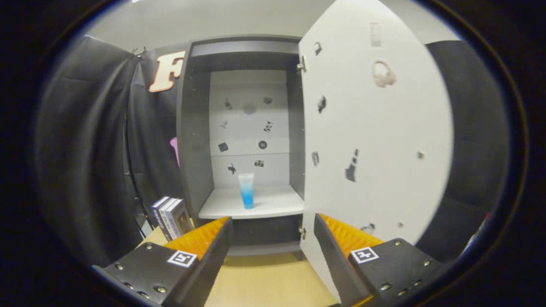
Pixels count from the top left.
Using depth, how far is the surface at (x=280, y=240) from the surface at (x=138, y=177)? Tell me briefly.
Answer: approx 35 inches
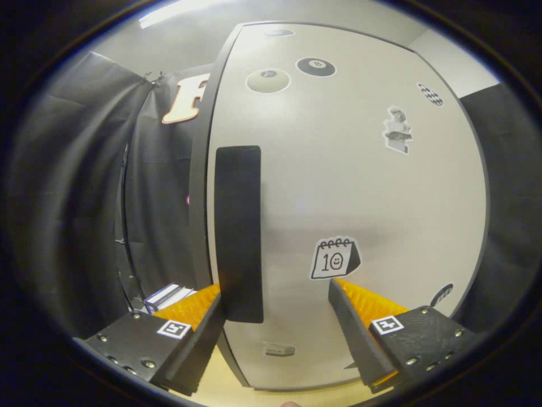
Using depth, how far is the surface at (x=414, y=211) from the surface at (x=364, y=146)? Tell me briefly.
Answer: approx 3 inches
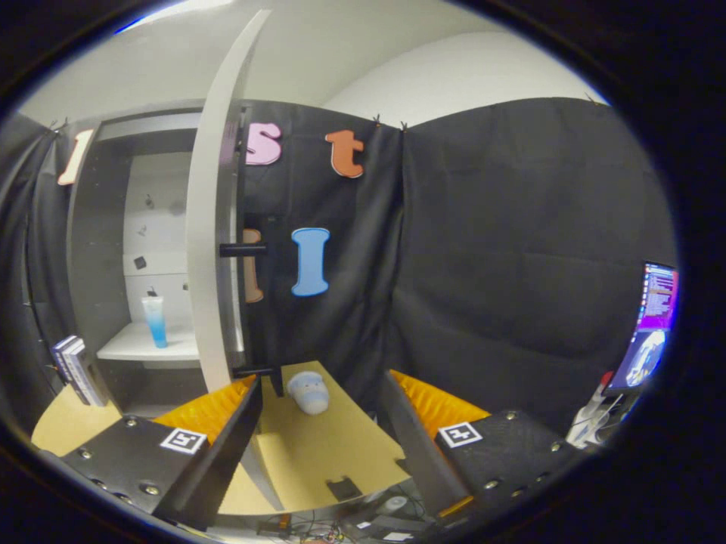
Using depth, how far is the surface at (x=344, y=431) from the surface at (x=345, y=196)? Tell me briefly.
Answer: approx 39 inches
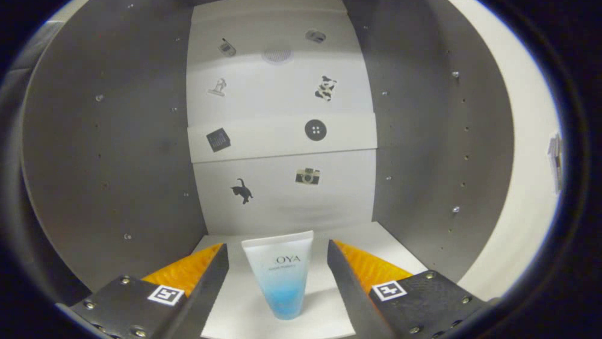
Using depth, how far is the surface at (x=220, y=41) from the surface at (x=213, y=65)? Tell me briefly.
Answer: approx 3 inches
